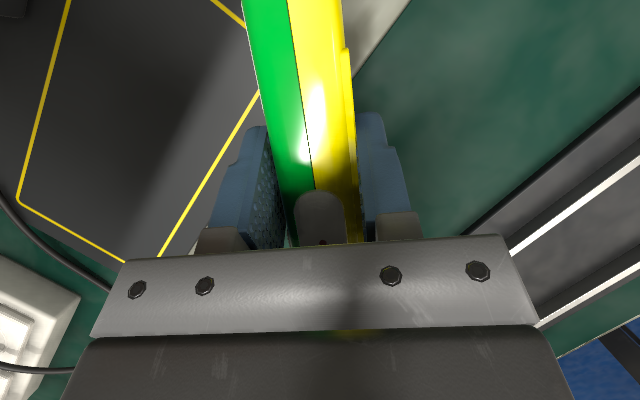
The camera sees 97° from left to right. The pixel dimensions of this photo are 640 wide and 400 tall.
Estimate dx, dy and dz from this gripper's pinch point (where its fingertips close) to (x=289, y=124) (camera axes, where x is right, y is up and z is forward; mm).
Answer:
(-10, 6, -27)

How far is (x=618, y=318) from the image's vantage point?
0.24m

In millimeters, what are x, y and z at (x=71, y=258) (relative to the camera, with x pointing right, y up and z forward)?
(-225, -53, 259)

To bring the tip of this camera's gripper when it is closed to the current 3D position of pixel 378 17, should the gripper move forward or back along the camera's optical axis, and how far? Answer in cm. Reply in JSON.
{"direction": "forward", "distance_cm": 3.1}

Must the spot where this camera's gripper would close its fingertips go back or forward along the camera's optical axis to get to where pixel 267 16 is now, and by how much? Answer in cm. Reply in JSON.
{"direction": "back", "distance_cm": 4.0}

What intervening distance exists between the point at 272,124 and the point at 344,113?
26 millimetres

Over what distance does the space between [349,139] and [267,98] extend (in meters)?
0.03

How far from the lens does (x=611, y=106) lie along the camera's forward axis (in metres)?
0.17

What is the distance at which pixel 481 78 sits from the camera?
0.555 ft

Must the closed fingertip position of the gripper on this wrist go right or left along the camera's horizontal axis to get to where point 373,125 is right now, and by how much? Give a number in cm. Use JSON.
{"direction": "right", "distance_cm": 2.1}

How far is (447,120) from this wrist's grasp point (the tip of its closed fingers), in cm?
10.1

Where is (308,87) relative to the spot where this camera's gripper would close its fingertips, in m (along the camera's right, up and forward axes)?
(-0.003, 0.017, -0.033)

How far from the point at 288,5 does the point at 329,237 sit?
0.08 m

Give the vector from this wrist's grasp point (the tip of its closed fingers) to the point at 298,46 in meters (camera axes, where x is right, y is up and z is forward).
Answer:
(-0.006, 0.028, -0.038)

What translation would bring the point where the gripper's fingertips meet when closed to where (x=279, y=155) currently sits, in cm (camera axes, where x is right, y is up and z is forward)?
(-1.4, -0.4, -2.2)

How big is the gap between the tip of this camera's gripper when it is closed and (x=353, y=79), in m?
0.07

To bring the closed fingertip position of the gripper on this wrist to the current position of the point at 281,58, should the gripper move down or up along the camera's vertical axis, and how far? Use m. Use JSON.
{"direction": "up", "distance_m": 0.025}

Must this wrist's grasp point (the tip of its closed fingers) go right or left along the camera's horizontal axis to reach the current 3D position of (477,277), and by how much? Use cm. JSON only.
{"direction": "right", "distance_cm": 3.3}

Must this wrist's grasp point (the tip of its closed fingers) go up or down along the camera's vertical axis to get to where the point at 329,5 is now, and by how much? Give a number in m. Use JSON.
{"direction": "up", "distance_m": 0.039}

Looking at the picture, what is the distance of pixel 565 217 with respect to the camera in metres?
0.18
